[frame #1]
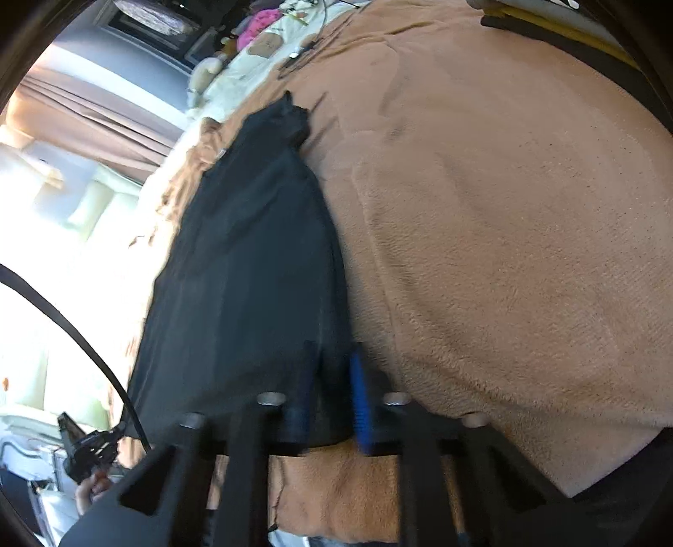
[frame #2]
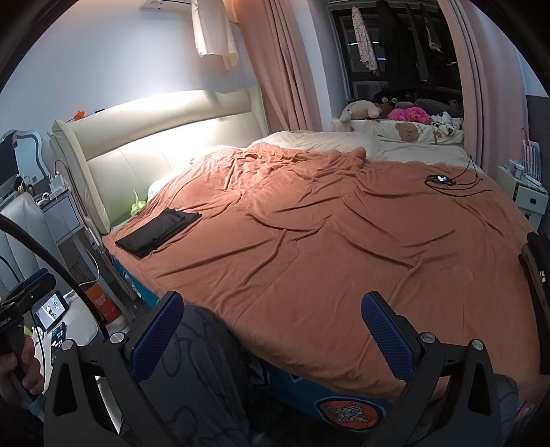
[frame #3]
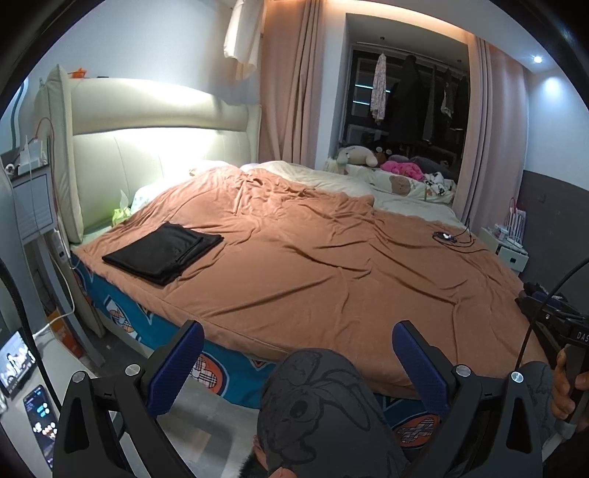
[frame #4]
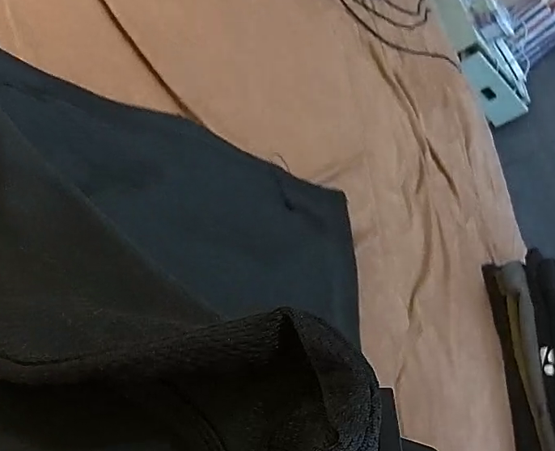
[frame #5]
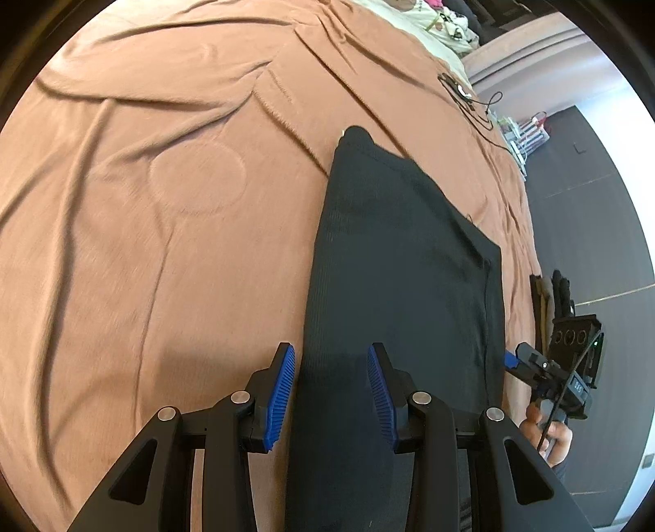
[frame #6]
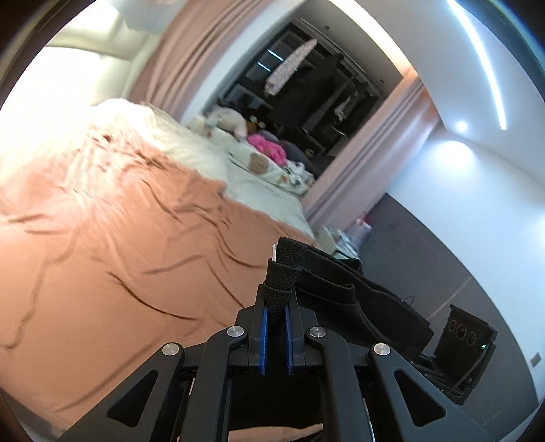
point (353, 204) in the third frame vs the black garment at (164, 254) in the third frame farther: point (353, 204) in the third frame
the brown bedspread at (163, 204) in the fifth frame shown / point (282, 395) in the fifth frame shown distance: 10 centimeters
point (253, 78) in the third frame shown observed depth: 159 centimeters
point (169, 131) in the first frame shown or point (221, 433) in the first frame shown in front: point (221, 433) in the first frame shown
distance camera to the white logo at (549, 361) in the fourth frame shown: 48 centimeters
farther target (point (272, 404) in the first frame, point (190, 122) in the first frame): point (190, 122) in the first frame
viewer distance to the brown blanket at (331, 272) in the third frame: 57 centimeters
